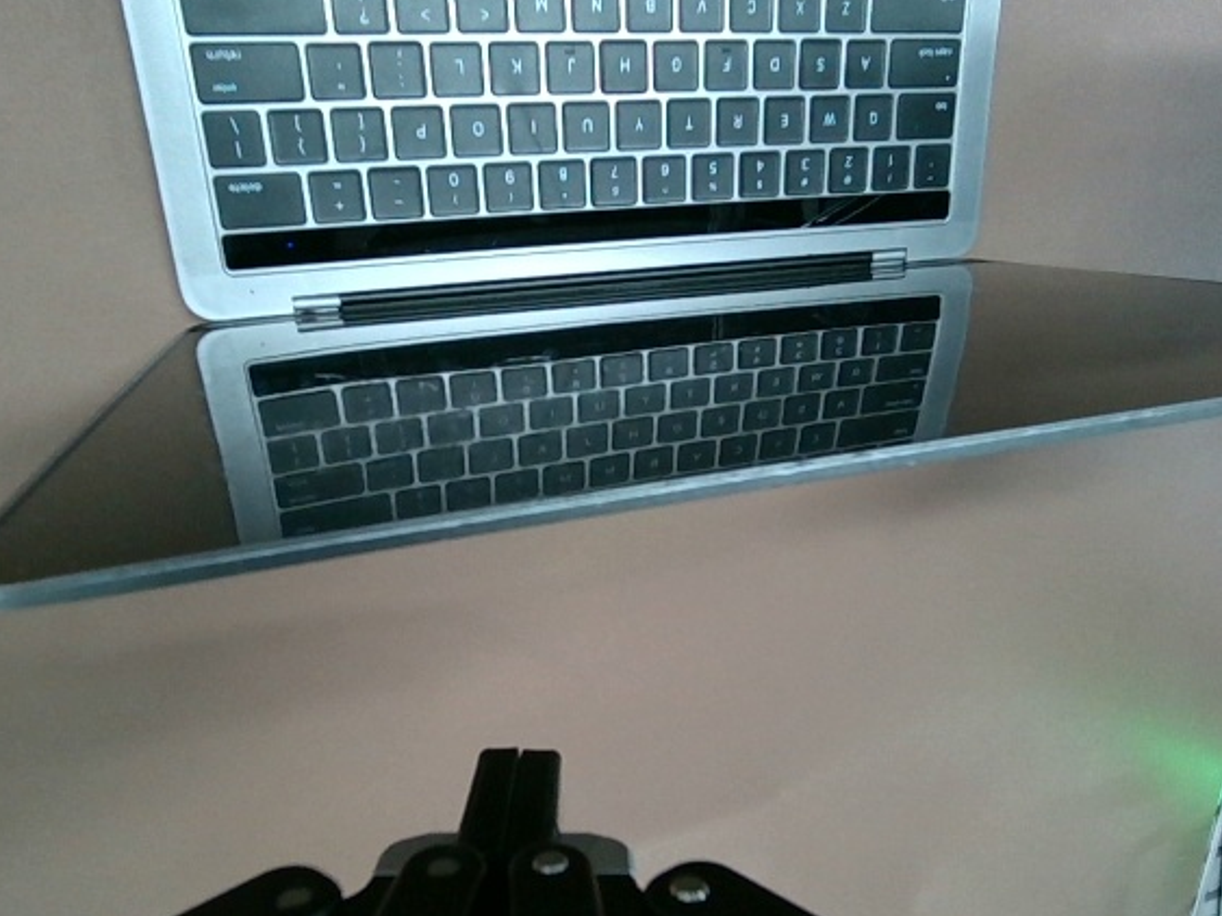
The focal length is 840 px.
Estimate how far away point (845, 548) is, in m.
0.385
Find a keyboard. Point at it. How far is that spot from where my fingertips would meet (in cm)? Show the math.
Where the fingertips would meet: at (520, 798), depth ≈ 16.4 cm
Keyboard: at (380, 437), depth ≈ 19.9 cm
Forward = object depth − fingertip depth = 19.9 − 16.4 = 3.5 cm
Right of the fingertips ≈ -3.5 cm
Down from the fingertips ≈ -7.2 cm
Straight-line distance = √(forward² + right² + down²) = √(3.5² + (-3.5)² + (-7.2)²) = 8.7 cm
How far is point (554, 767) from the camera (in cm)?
15.5
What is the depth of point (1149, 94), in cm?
35.5
